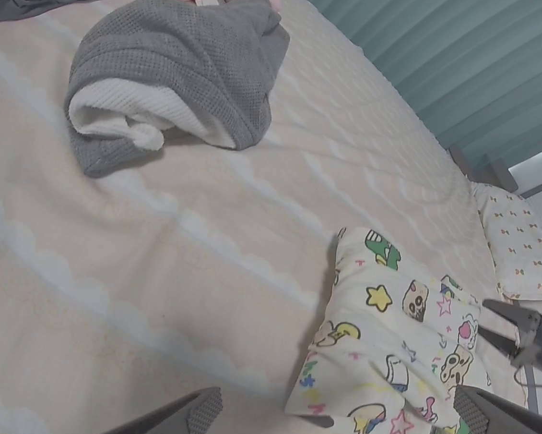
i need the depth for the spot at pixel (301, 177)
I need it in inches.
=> 10.8
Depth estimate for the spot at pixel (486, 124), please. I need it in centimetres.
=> 115.4
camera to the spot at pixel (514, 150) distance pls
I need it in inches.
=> 45.3
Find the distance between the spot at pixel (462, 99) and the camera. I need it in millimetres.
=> 1120
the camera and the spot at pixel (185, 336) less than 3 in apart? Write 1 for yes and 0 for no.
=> 0
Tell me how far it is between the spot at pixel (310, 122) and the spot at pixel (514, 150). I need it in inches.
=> 68.6
